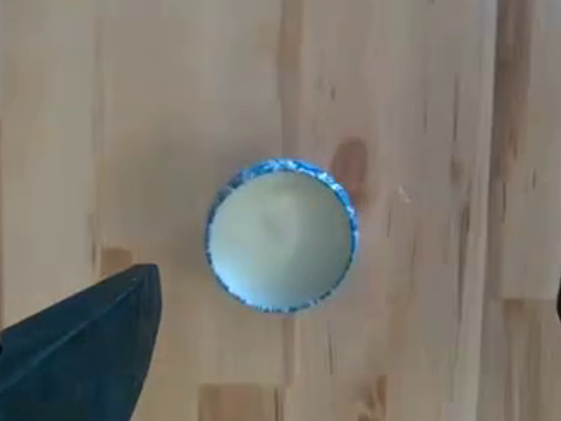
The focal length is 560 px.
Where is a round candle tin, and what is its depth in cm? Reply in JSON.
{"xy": [281, 237], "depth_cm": 22.8}
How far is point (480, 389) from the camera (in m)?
0.268
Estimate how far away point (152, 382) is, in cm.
25.9
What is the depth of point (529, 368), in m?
0.269
